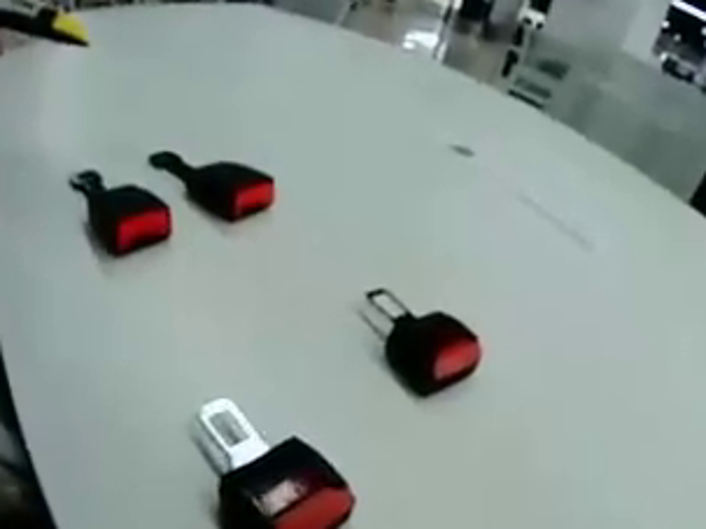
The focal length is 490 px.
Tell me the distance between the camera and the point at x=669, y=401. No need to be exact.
about 344 mm
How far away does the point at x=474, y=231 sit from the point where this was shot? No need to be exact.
about 491 mm
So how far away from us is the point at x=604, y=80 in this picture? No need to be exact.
about 1151 mm
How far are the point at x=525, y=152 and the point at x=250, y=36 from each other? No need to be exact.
about 786 mm
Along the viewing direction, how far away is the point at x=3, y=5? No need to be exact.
about 322 mm
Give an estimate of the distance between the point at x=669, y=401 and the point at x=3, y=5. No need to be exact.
about 686 mm
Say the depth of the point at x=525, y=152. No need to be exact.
about 806 mm
